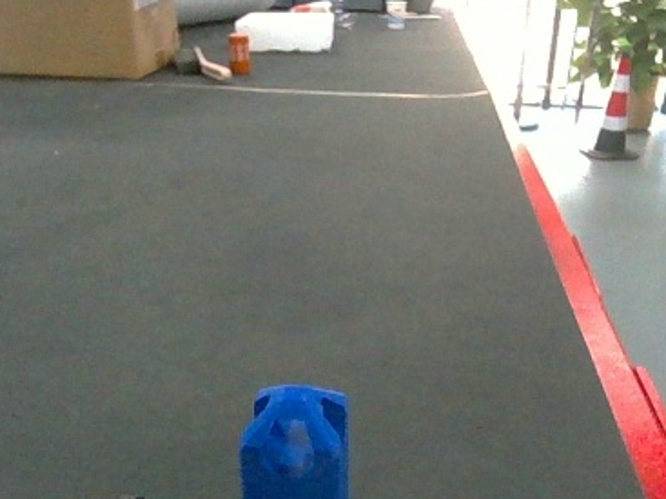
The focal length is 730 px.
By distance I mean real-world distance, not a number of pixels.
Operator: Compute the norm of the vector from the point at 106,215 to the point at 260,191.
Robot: 7.2 inches.
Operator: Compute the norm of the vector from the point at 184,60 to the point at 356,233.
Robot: 37.7 inches.
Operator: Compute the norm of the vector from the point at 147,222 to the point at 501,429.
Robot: 19.2 inches.
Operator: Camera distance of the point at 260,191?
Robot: 35.3 inches.
